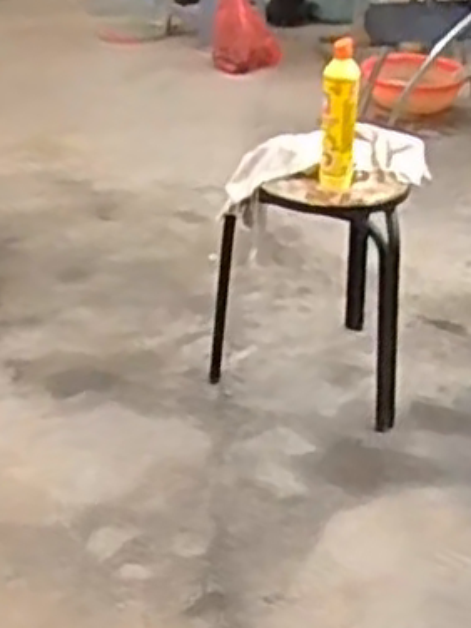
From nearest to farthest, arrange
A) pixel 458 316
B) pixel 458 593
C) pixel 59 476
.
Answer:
pixel 458 593 < pixel 59 476 < pixel 458 316

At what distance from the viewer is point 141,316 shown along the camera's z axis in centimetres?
237.8

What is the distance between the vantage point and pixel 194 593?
5.327 feet

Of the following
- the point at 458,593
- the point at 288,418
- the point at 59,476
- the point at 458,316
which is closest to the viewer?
the point at 458,593

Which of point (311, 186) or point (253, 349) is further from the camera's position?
point (253, 349)

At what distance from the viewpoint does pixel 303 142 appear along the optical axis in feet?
6.388

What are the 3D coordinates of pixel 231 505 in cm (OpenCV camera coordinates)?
(-0.7, 32.6, 179.9)

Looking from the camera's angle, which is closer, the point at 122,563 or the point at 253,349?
the point at 122,563

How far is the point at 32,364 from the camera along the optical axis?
7.214 feet

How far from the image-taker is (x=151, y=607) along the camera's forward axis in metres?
1.603

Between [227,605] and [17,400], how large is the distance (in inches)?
26.27

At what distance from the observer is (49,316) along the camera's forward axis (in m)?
2.383

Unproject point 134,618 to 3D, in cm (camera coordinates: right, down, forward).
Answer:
(-15.2, 45.9, 158.7)

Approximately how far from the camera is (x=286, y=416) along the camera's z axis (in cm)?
203.5

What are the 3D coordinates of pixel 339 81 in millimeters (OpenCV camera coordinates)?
(173, -383, 1774)

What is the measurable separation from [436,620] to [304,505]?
0.335m

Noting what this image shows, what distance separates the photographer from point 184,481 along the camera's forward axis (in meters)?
1.849

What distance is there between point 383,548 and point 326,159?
2.191ft

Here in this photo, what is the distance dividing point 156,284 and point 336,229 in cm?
56.4

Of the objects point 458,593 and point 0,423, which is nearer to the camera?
point 458,593

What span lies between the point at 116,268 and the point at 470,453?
3.345 ft

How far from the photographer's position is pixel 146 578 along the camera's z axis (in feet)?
5.459

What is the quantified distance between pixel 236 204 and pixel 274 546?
2.035 feet
